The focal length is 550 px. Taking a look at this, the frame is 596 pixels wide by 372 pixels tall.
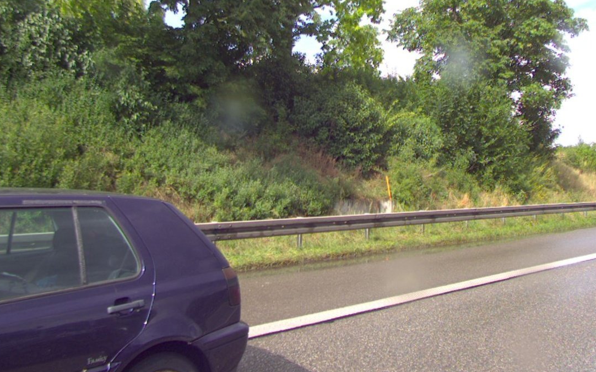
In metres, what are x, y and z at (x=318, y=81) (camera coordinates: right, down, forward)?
(0.76, -3.75, 20.43)

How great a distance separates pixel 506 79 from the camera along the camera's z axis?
2357 cm

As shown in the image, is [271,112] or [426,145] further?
[426,145]

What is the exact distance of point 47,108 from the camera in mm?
11108

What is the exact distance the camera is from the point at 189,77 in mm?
15608

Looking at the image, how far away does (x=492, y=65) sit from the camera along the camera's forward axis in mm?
23555

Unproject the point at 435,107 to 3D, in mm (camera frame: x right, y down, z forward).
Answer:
(5522, -3021, 21858)

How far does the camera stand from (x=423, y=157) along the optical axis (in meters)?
20.0

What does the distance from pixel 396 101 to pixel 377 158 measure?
19.2 feet

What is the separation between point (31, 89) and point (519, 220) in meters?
13.9

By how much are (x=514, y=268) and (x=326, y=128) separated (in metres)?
9.98

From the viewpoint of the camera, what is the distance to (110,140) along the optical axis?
42.3ft

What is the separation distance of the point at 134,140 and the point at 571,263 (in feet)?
32.6

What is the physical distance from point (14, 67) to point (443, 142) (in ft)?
48.0

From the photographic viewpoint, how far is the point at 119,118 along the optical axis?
13.7 metres

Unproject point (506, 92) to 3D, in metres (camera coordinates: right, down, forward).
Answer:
(8.96, -3.89, 23.52)

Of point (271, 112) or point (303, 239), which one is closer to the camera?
point (303, 239)

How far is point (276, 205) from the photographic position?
1342 cm

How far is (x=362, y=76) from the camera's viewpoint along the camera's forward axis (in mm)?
22750

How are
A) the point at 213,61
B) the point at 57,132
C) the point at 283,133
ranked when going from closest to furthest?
the point at 57,132 < the point at 213,61 < the point at 283,133

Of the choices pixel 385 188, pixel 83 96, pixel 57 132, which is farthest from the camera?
pixel 385 188

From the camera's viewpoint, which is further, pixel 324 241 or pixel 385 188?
pixel 385 188

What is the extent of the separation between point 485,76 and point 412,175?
26.7 feet
